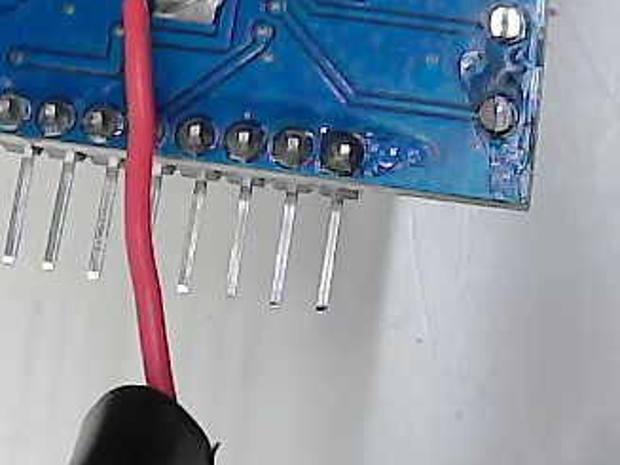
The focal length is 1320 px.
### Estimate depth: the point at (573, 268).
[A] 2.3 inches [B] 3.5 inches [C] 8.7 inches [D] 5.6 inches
C

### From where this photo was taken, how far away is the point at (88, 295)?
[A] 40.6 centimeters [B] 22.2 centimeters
B

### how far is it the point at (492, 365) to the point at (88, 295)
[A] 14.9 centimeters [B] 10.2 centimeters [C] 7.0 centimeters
C

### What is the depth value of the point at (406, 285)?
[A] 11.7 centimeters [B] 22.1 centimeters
B

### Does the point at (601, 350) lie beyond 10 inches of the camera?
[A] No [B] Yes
A

